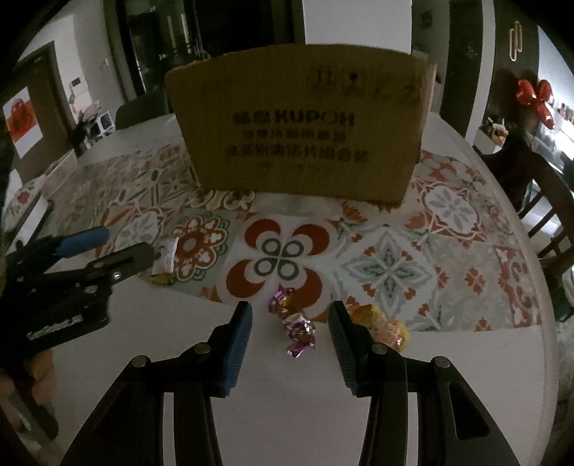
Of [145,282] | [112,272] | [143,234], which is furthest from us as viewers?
[143,234]

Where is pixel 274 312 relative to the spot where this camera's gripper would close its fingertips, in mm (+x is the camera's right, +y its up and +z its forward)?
(-13, -10, 23)

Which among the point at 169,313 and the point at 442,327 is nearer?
the point at 442,327

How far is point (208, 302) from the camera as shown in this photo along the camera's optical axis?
161 mm

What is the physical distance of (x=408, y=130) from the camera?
13.9 centimetres

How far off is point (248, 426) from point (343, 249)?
0.153 m

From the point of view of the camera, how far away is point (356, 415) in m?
0.103

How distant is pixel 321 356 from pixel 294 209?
0.138 m

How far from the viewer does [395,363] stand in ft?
0.205

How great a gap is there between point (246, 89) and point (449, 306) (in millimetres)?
237

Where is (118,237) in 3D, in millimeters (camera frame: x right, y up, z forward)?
(-218, 13, 219)

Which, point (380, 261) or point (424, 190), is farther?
point (424, 190)

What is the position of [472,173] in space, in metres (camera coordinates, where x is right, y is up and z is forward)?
(0.288, 0.116, 0.248)

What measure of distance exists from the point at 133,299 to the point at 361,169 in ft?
0.791

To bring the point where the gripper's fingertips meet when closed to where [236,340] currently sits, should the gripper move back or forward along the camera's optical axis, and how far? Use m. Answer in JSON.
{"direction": "back", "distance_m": 0.046}

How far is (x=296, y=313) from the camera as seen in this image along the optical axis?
0.140 m

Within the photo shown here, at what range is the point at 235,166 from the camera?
21.1 cm

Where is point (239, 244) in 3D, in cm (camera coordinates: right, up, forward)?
(-4.6, 0.2, 19.4)

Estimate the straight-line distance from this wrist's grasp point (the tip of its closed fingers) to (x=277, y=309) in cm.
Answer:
2.6

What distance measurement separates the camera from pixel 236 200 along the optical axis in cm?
23.3

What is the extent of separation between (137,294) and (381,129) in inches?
10.08

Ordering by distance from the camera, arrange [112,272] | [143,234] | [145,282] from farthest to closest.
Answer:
[143,234]
[145,282]
[112,272]

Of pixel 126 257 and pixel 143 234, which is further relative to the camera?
pixel 143 234

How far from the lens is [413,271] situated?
0.532 feet

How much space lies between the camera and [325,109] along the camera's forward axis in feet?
0.477

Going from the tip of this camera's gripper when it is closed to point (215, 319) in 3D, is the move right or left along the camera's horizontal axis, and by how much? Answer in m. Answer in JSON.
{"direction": "left", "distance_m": 0.057}

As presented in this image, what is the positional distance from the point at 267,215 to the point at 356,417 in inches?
7.36
